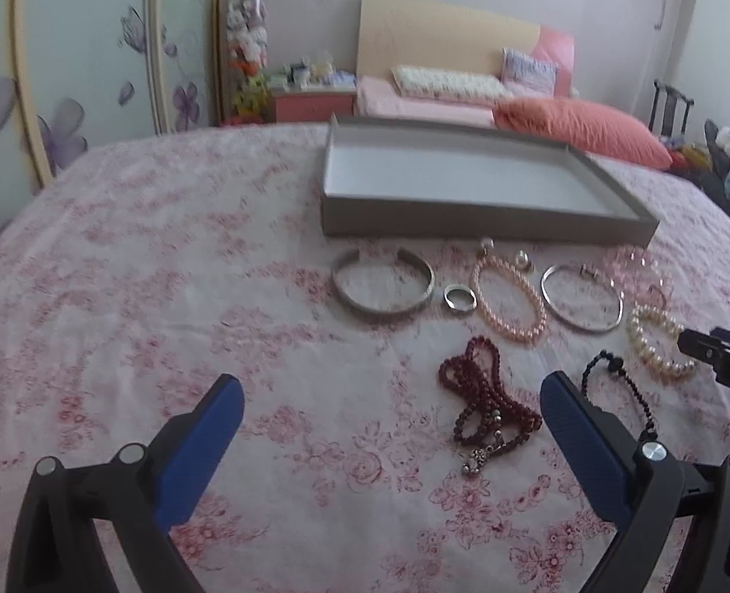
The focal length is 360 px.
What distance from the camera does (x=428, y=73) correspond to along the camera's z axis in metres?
1.773

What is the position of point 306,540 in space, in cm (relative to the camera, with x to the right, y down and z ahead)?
(-2.6, 10.1, 12.2)

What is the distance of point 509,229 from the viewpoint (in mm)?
266

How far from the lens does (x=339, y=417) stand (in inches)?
6.53

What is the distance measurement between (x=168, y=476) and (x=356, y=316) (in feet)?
0.516

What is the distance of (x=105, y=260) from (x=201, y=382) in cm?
15.9

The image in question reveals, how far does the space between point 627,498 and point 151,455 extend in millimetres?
107

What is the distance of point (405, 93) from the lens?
5.360ft

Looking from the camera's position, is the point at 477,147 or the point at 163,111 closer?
the point at 477,147

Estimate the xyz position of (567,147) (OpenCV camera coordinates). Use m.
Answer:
(0.281, -0.207, 0.412)

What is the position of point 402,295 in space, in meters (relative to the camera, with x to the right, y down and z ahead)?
(0.024, 0.000, 0.227)

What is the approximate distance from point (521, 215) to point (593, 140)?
1188mm

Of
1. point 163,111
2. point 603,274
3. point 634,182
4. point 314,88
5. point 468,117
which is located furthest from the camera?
point 314,88

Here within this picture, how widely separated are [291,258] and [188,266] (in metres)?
0.077

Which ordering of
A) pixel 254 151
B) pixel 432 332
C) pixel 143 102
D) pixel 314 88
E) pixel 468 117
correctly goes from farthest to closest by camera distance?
pixel 314 88 > pixel 468 117 > pixel 143 102 > pixel 254 151 > pixel 432 332

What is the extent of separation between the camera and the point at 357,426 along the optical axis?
0.163 meters

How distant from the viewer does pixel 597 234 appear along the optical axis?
27.1cm

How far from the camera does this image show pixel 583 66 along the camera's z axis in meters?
1.879

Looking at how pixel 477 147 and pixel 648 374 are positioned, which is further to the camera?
pixel 477 147

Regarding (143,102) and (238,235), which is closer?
(238,235)

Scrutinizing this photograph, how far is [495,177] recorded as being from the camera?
0.361 meters

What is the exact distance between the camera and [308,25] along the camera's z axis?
5.591 ft

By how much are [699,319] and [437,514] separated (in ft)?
0.954
